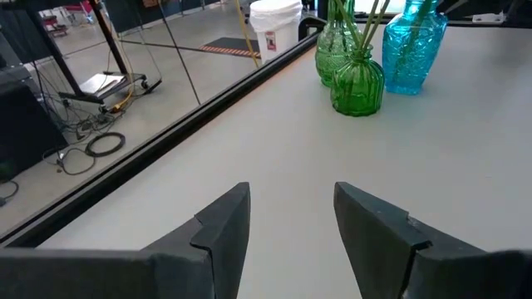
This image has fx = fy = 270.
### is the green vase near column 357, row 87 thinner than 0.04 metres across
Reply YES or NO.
NO

